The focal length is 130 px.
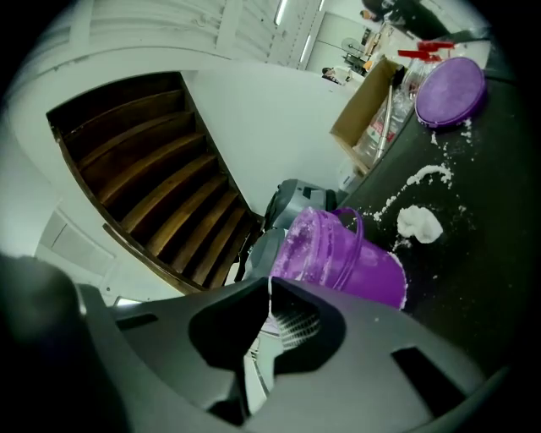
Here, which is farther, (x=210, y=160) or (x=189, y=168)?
(x=210, y=160)

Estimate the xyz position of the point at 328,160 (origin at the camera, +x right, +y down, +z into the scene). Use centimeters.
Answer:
(53.2, -49.3, 105.7)

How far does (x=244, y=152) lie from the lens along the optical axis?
1264mm

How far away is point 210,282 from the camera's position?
1.303 m

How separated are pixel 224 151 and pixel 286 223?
1063mm

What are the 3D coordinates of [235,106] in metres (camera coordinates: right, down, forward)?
(-0.318, -0.983, 0.947)

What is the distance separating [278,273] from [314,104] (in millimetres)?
1149

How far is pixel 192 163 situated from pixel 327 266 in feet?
4.797

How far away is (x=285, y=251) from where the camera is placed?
0.248 meters

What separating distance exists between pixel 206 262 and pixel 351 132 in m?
1.656

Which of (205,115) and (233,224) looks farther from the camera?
(233,224)

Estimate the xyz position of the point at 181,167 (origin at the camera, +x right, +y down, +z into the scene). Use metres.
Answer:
(-0.889, -0.465, 1.089)

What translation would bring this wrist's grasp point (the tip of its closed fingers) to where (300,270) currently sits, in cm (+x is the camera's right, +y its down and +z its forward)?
(6.7, 5.8, 13.0)

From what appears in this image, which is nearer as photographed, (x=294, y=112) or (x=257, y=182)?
(x=294, y=112)

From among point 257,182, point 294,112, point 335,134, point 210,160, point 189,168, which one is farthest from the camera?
point 257,182

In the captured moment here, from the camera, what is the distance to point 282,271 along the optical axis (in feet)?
0.768

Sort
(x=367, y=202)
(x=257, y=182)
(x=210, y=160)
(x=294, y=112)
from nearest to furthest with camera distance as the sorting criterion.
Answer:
(x=367, y=202) → (x=294, y=112) → (x=210, y=160) → (x=257, y=182)

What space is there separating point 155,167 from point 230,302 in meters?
1.246

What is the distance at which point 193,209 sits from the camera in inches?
43.64

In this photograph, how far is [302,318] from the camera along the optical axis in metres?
0.064

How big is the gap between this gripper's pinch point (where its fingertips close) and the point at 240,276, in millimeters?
563

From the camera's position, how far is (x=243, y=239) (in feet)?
5.827

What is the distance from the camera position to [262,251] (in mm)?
550

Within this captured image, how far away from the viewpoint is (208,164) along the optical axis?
1.276 m

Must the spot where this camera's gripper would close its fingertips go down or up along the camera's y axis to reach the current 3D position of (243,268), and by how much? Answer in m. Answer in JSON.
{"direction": "down", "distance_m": 0.216}

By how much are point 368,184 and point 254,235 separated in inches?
70.64

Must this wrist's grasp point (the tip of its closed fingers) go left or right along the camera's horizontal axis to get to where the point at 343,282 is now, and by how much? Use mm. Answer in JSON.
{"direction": "right", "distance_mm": 68}
